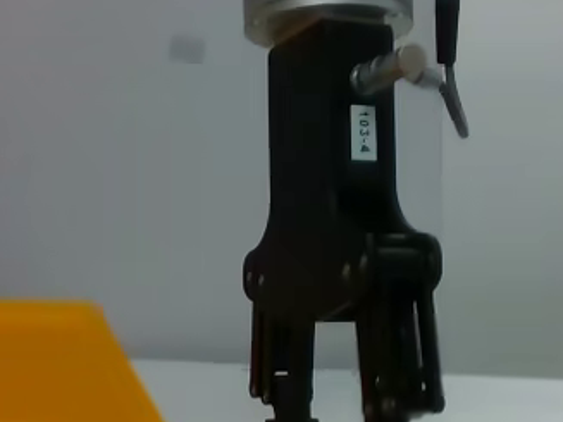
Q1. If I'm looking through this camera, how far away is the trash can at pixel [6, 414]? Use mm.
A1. It's about 486 mm away.

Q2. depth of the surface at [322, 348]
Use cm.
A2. Roughly 85.5 cm.

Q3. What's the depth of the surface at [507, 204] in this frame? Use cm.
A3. The surface at [507, 204] sits about 231.9 cm away.

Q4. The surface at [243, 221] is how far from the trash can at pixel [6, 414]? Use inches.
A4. Around 15.4 in, point to point.

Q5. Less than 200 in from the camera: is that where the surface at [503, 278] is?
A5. yes

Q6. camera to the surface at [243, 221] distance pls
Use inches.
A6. I'd estimate 33.6 in.

